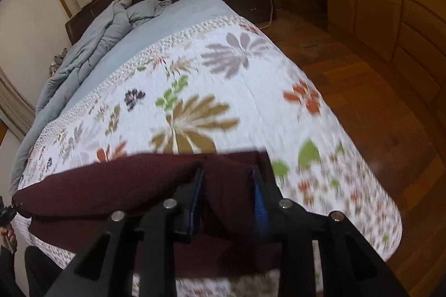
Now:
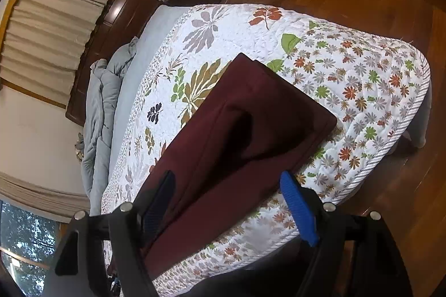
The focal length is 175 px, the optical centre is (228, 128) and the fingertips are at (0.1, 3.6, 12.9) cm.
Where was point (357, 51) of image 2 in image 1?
[357, 210]
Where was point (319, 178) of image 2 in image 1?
[251, 286]
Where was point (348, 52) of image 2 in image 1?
[350, 207]
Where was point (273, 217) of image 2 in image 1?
[193, 289]
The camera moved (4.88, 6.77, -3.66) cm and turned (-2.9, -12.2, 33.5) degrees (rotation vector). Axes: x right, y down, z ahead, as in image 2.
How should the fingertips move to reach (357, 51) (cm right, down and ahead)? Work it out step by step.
Match in image 1: (357, 210)
Lens distortion: too large to triangulate
Depth ≈ 14.1 cm
Right of the camera ≈ 14.4 cm
Down from the camera ≈ -8.5 cm
Offset = (right, down, depth) - fingertips = (14.4, -8.5, 14.1) - (0.1, 3.6, 12.9) = (14.3, -12.1, 1.2) cm
Between the fingers? no
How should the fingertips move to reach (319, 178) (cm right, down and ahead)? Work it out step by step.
Match in image 1: (251, 286)
Lens distortion: too large to triangulate
Depth ≈ 16.1 cm
Right of the camera ≈ 9.7 cm
Down from the camera ≈ 5.3 cm
Offset = (right, down, depth) - fingertips = (9.7, 5.3, 16.1) - (0.1, 3.6, 12.9) = (9.6, 1.7, 3.2) cm
Between the fingers? no
